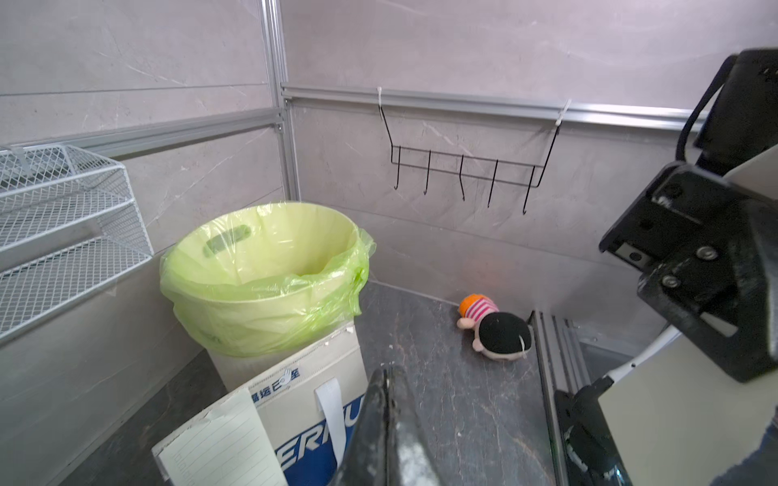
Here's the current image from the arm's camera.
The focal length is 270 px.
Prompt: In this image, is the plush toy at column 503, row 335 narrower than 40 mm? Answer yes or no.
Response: no

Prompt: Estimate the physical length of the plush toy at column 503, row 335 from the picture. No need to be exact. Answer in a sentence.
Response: The length of the plush toy at column 503, row 335 is about 169 mm.

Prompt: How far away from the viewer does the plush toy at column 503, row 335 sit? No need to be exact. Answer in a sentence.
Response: The plush toy at column 503, row 335 sits 572 mm from the camera.

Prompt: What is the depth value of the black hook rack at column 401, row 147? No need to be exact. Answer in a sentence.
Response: The distance between the lens and the black hook rack at column 401, row 147 is 678 mm.

